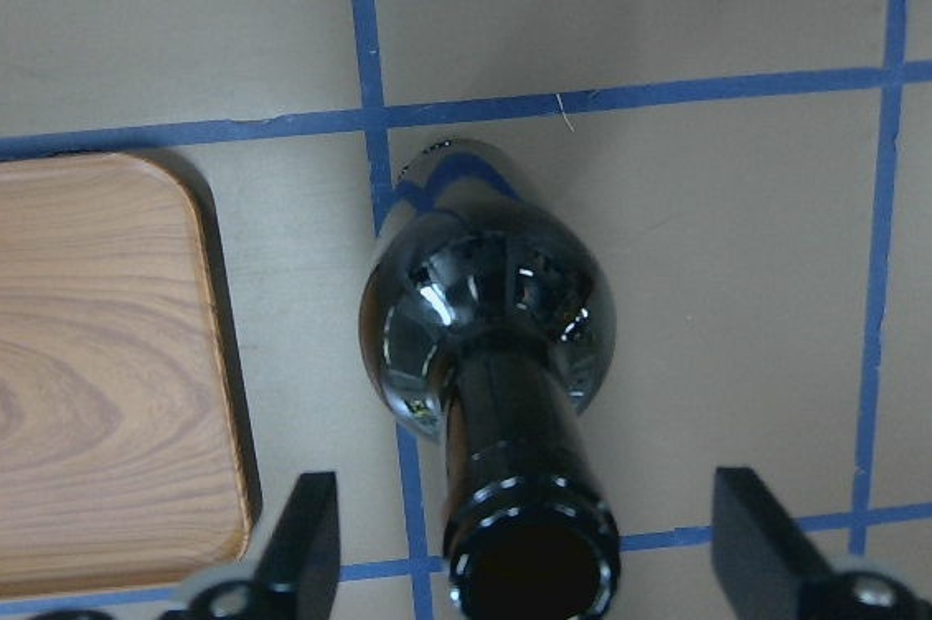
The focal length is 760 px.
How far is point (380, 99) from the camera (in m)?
0.343
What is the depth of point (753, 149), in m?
0.359
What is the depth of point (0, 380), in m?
0.365
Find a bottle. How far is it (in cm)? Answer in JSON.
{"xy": [482, 307], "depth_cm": 18.9}
